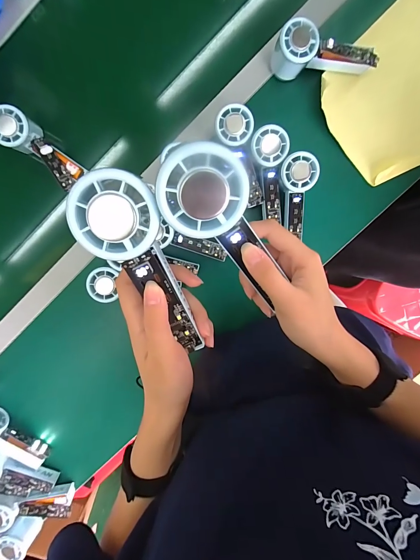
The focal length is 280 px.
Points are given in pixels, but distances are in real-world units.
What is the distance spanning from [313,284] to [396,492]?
0.147 meters

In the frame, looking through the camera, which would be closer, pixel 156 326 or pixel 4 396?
pixel 156 326

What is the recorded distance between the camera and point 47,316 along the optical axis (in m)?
0.541

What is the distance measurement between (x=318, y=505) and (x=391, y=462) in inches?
2.63

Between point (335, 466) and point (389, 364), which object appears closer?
point (335, 466)

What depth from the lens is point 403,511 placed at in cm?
17.0

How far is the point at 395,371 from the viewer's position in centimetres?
23.9

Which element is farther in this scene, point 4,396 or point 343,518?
point 4,396

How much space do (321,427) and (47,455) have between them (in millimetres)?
545

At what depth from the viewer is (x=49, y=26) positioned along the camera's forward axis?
0.537 metres

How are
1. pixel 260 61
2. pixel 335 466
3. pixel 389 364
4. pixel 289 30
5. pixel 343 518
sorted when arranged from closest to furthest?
pixel 343 518, pixel 335 466, pixel 389 364, pixel 289 30, pixel 260 61

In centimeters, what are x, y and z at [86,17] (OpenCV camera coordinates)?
(-25.2, -53.7, 57.1)

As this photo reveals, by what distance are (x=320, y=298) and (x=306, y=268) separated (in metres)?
0.027

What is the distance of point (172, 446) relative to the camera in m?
0.258

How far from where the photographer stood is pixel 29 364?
0.548 metres

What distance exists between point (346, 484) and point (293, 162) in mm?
397

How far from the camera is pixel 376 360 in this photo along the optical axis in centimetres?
24.7

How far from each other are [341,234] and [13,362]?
65.9 centimetres

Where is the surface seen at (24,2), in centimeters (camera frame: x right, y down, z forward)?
(-30.0, -44.7, 45.0)

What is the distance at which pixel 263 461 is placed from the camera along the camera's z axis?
0.756ft

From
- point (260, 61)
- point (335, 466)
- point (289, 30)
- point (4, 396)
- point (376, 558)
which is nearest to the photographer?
point (376, 558)

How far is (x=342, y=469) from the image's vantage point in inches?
8.24

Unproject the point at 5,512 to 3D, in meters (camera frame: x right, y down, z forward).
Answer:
(-0.373, 0.424, 0.508)
